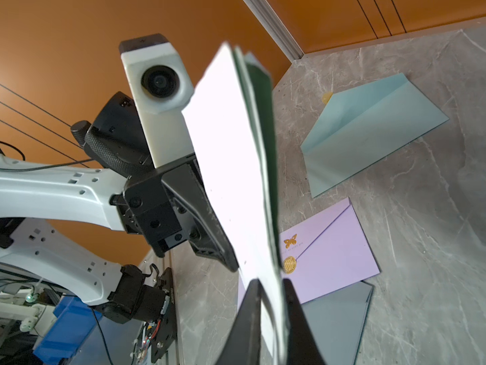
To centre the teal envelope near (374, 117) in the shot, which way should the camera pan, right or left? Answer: right
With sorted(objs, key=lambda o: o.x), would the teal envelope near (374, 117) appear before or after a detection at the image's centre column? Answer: after
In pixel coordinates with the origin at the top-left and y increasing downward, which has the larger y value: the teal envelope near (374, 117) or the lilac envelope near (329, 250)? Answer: the lilac envelope
